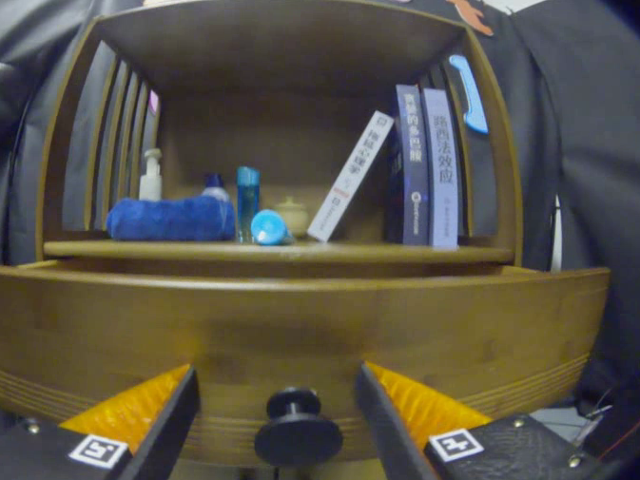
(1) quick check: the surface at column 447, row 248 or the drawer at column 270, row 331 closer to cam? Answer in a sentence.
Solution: That's the drawer at column 270, row 331.
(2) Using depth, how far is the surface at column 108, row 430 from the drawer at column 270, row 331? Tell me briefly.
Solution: Close to 9.1 cm.
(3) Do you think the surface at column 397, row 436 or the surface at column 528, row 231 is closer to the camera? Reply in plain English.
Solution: The surface at column 397, row 436, by the look of it.
